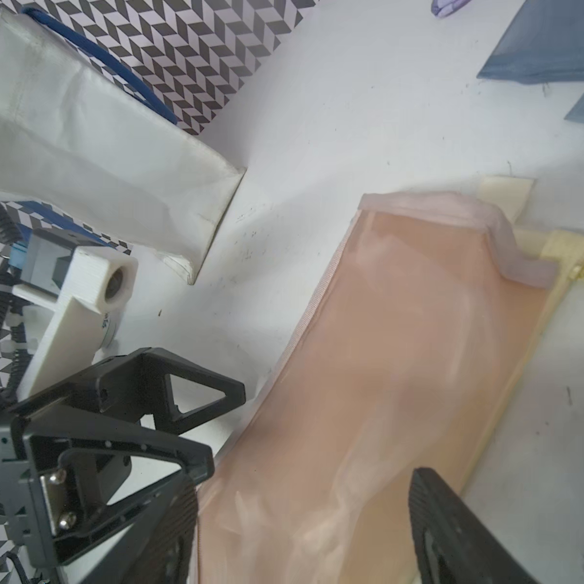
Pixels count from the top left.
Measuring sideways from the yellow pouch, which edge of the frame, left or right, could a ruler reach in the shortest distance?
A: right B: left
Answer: A: right
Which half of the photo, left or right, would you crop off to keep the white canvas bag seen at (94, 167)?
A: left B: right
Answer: B: right
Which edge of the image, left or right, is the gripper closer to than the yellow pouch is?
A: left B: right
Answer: A: left
